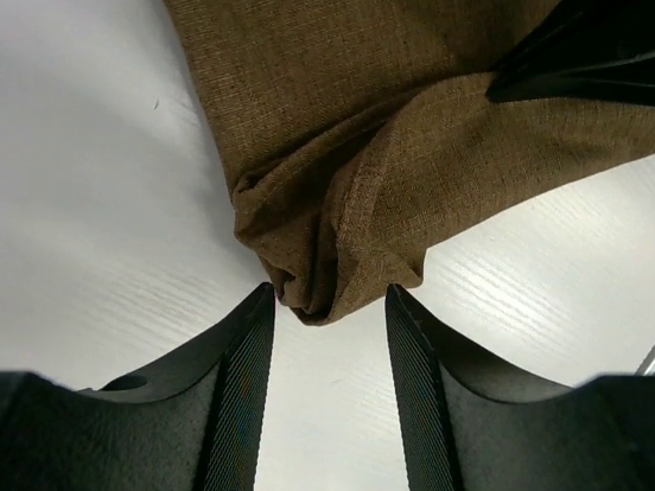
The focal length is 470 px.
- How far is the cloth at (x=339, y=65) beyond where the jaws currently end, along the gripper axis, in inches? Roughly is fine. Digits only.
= 4
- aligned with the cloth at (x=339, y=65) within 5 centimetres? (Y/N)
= Y
